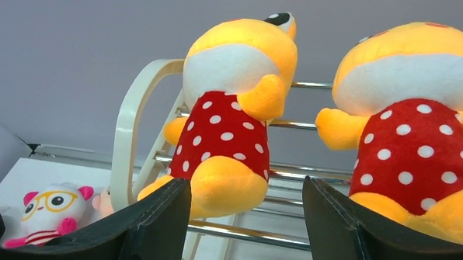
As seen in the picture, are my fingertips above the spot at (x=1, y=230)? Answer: yes
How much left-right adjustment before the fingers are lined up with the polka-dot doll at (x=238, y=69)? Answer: 3 millimeters to the left
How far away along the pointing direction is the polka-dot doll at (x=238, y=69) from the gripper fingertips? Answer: approximately 107 millimeters
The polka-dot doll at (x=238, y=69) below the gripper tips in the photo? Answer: no
